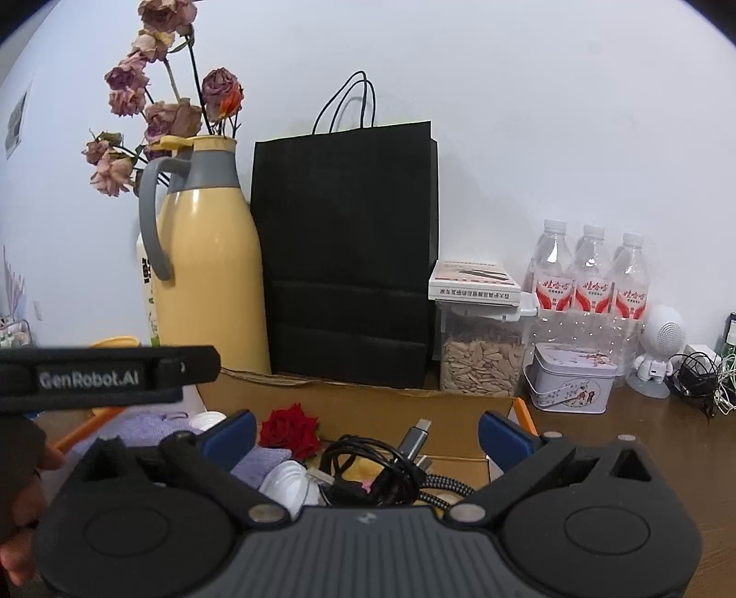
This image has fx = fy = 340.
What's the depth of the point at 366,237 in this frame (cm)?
About 40.0 cm

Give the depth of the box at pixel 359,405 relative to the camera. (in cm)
About 29.3 cm

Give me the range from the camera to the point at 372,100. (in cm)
About 44.0 cm

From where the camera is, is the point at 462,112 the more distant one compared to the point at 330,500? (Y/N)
Y

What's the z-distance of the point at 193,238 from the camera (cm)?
About 31.0 cm

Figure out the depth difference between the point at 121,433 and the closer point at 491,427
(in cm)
About 8.1 cm

